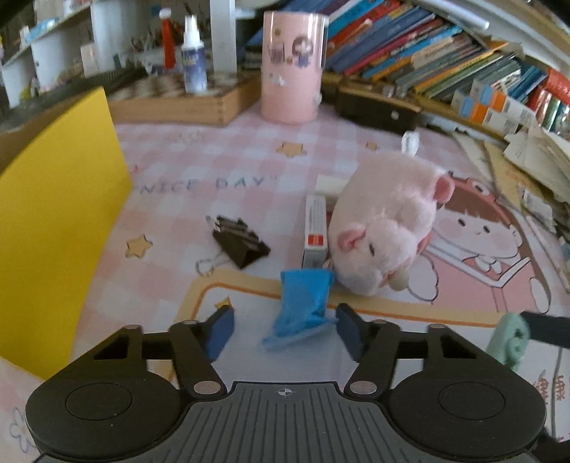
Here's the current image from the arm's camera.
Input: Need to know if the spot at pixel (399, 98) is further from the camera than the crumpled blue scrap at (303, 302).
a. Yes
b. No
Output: a. Yes
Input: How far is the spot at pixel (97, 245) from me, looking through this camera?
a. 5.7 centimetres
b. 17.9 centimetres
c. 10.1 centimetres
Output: b. 17.9 centimetres
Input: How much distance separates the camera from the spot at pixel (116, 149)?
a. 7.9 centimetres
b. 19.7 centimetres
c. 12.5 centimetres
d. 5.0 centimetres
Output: b. 19.7 centimetres
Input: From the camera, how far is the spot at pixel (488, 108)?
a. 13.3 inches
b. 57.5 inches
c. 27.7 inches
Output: a. 13.3 inches
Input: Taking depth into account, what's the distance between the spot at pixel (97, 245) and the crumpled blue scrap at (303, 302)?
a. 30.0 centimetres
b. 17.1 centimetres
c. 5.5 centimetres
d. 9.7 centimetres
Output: b. 17.1 centimetres
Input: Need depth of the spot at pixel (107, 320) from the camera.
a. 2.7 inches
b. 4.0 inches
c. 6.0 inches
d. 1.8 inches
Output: c. 6.0 inches
